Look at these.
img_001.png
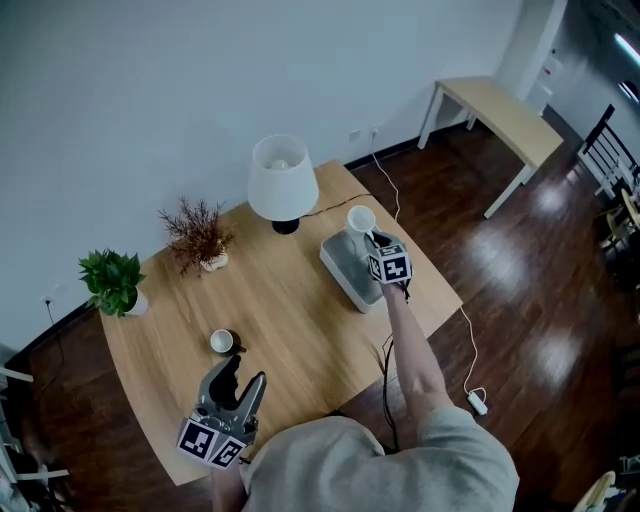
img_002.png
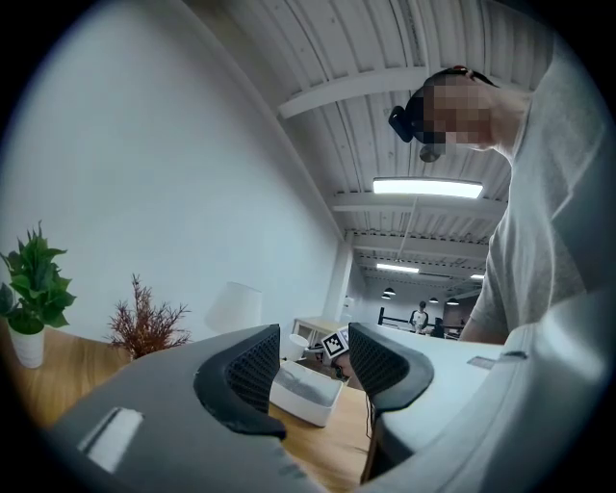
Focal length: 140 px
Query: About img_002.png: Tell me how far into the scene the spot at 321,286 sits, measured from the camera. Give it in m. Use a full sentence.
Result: The z-distance from the camera to the spot at 321,286 is 2.55m.
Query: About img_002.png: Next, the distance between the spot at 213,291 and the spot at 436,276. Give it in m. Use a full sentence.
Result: From the spot at 213,291 to the spot at 436,276 it is 5.41m.
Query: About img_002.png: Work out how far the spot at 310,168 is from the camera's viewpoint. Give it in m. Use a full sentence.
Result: The spot at 310,168 has a depth from the camera of 1.78m.
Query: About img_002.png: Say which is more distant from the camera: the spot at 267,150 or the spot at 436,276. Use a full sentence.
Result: Between the spot at 267,150 and the spot at 436,276, the one lying at greater depth is the spot at 436,276.
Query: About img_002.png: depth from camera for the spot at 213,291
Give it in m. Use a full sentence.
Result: Seen from the camera, the spot at 213,291 lies at a depth of 0.97m.
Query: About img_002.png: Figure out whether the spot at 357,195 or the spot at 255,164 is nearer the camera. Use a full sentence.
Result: In the comparison between the spot at 255,164 and the spot at 357,195, the closer to the camera is the spot at 255,164.
